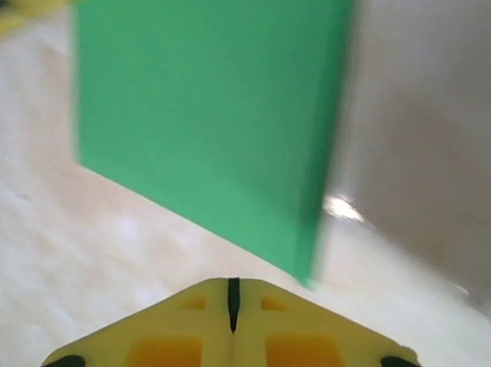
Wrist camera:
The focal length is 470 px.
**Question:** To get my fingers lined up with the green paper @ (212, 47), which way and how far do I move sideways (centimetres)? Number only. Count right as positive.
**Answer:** -0.5

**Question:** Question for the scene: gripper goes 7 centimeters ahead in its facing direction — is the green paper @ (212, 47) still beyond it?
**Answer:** No.

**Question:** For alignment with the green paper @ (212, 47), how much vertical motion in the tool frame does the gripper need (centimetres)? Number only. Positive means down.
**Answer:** -3.9

